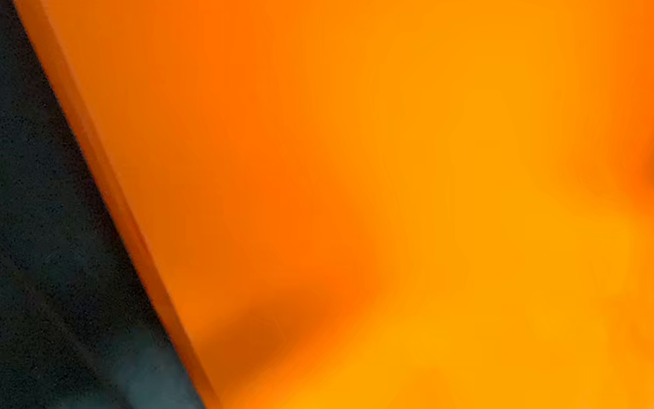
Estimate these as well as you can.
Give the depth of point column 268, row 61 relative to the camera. About 137 mm from the camera.
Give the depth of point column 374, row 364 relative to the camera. About 146 mm from the camera.
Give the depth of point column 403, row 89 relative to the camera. About 149 mm from the camera.
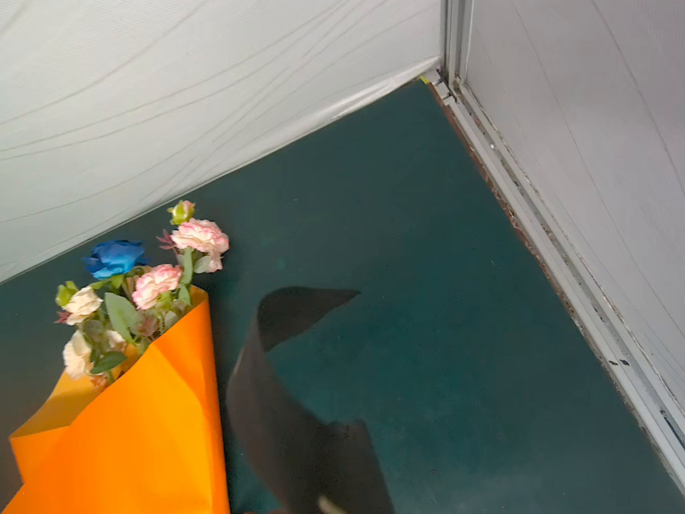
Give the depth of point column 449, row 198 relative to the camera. About 479 mm from the camera.
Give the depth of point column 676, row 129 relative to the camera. About 225 mm from the camera.
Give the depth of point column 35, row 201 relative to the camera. About 508 mm from the camera.
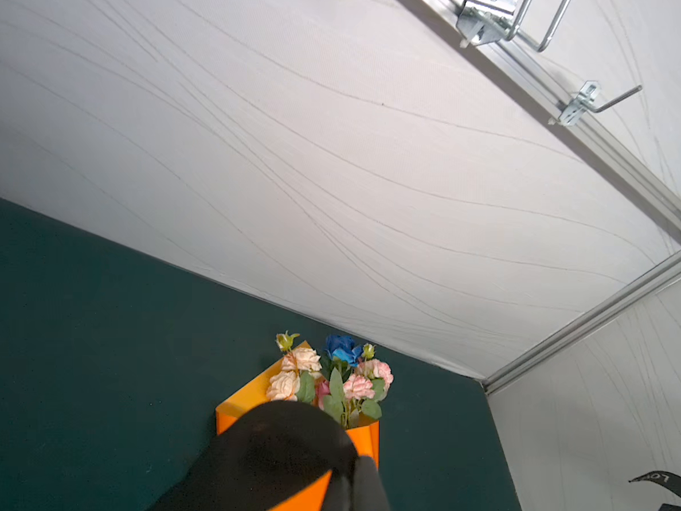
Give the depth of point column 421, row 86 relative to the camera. About 501 mm from the camera.
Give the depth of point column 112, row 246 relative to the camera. About 661 mm from the camera.
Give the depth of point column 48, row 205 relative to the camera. About 585 mm from the camera.
